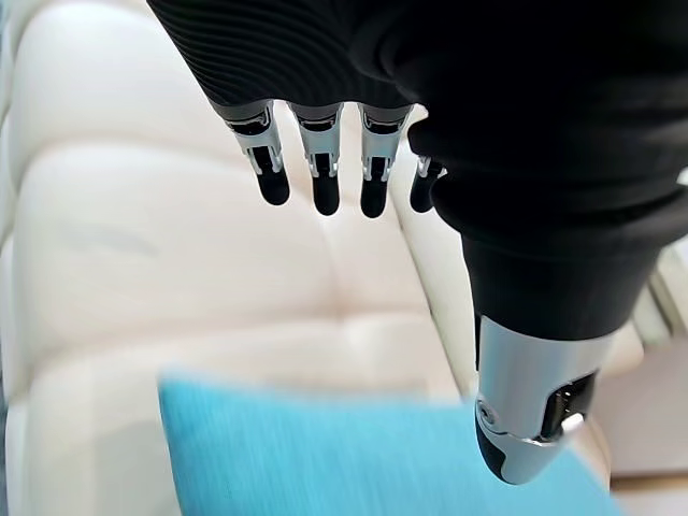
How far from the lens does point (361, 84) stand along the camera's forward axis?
7.9cm

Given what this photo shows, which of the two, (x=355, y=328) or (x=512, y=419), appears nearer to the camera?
(x=512, y=419)

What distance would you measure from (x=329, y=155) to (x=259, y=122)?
3.9 cm

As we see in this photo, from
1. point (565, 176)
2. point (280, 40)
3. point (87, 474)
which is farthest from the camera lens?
point (87, 474)

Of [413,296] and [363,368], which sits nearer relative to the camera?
[363,368]

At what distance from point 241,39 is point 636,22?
6.5cm

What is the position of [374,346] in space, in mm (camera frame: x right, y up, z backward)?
(29, -87, -416)

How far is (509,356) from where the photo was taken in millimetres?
66

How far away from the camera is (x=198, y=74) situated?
82 millimetres

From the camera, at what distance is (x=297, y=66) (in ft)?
0.243

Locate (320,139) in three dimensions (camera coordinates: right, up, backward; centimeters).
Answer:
(-1.3, 5.9, -14.5)

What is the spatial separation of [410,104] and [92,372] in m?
0.249

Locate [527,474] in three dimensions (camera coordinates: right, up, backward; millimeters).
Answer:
(44, -49, -84)

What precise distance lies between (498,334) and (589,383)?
22 mm

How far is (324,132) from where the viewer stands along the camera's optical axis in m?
0.140

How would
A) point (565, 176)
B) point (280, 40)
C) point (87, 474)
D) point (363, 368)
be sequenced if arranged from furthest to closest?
point (363, 368)
point (87, 474)
point (280, 40)
point (565, 176)

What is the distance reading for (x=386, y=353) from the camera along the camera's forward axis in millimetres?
428

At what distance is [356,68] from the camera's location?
0.231 ft

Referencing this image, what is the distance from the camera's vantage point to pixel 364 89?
0.266ft

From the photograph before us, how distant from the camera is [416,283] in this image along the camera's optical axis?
55.6 cm

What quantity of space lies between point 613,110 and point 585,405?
0.059m

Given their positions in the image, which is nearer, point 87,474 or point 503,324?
point 503,324

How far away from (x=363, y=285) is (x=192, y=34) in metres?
0.386
